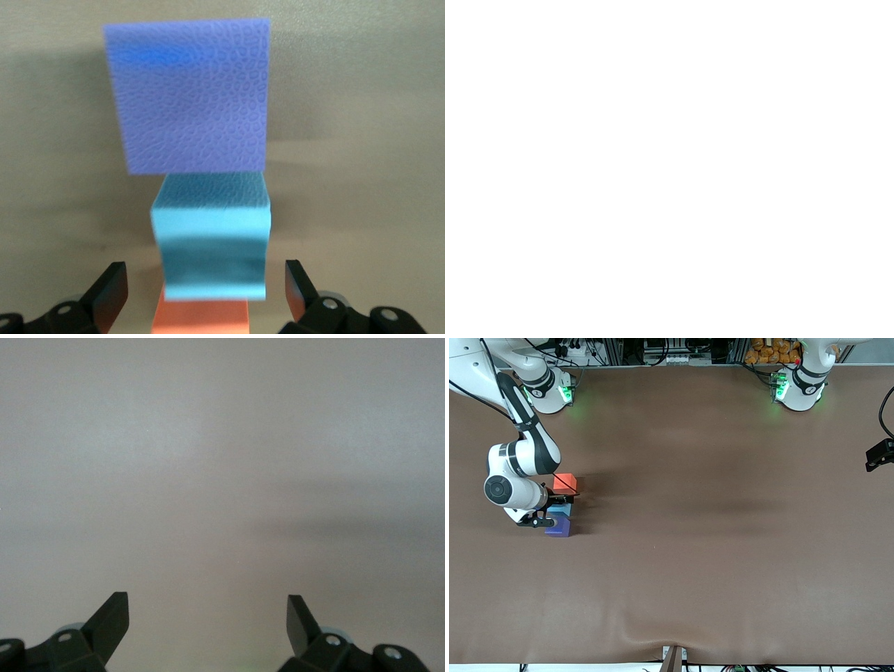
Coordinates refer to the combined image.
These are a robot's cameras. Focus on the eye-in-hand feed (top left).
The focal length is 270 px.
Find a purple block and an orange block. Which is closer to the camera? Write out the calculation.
Purple block: pixel (188, 97), depth ≈ 10.9 cm
Orange block: pixel (205, 316), depth ≈ 17.7 cm
Compare the depths: 10.9 < 17.7
Closer: purple block
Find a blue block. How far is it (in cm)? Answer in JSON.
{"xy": [212, 237], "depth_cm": 13.5}
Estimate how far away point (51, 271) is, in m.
0.231
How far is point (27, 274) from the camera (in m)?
0.234
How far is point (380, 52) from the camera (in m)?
0.156
